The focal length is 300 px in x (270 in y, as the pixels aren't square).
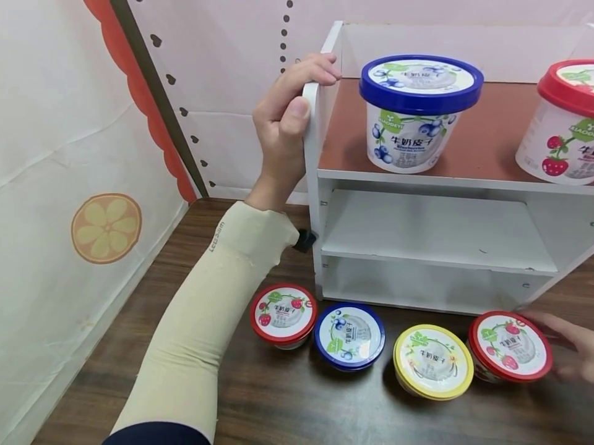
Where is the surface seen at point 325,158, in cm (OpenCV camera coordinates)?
(3.0, -7.3, 30.6)

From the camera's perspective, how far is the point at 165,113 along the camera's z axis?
586mm

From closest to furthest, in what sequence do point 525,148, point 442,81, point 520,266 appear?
point 442,81 < point 525,148 < point 520,266

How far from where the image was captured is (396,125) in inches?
9.38

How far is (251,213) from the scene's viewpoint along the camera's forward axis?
309mm

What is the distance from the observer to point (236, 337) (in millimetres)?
497

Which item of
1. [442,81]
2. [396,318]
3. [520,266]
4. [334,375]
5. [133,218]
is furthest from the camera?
[133,218]

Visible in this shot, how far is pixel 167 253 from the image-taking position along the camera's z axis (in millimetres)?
653

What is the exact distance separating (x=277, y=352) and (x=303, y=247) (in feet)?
0.72

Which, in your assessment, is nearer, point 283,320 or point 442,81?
point 442,81

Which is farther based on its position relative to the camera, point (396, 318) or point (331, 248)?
point (396, 318)

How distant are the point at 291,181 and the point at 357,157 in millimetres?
74

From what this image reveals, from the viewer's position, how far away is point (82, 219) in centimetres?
47.5

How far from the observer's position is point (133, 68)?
51.2cm

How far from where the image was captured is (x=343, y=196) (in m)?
0.48

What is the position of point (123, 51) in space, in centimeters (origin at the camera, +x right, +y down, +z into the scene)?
(-26.6, -29.4, 48.7)

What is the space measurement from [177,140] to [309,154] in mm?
447

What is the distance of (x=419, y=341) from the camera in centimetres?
38.8

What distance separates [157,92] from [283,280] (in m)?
0.44

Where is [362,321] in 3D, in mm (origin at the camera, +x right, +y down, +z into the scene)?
(93, 154, 415)

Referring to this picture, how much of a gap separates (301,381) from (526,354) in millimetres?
304

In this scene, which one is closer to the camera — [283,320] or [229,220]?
[229,220]

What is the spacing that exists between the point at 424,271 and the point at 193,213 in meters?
0.53
